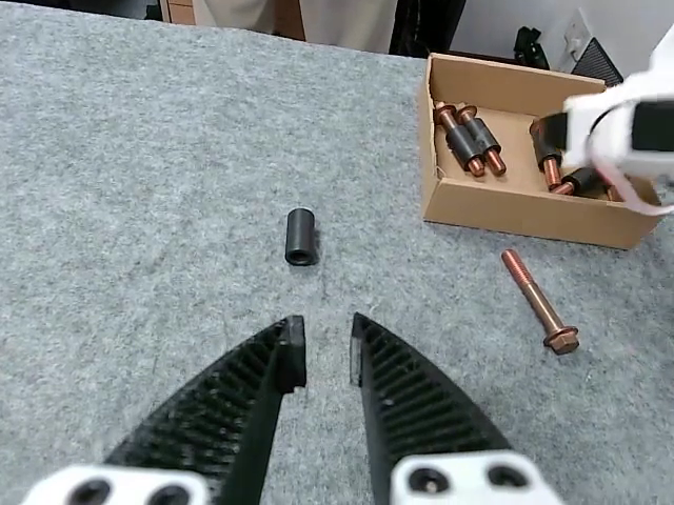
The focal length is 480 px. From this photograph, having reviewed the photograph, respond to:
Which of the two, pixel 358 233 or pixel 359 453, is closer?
pixel 359 453

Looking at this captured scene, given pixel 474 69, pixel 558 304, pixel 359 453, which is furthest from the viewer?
pixel 474 69

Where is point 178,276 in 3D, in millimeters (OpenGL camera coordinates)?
(-93, -19, -307)

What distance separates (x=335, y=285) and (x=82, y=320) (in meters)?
0.153

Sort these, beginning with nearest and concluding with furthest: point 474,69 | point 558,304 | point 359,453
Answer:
point 359,453, point 558,304, point 474,69

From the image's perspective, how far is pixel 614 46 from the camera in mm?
1020

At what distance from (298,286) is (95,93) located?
27.1 cm

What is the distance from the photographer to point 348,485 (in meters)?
0.232

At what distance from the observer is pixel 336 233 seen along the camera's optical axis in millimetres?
332

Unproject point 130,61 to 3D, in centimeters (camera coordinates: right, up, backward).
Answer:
(-18.2, 17.4, -45.1)

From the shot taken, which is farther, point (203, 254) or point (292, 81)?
point (292, 81)

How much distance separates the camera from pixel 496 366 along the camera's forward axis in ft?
0.891

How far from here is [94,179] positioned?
35.8 cm

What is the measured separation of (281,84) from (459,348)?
28.7cm

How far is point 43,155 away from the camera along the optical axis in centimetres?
37.3

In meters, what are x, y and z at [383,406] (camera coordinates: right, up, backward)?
(0.012, -0.033, -0.099)

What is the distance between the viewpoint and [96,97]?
1.371 feet

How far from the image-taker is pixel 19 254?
1.029 ft

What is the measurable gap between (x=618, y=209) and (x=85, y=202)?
35.7 cm

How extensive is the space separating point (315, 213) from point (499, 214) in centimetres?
12.5

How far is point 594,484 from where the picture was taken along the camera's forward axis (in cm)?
23.3

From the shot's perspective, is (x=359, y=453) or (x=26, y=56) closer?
(x=359, y=453)

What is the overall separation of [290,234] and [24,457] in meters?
0.183
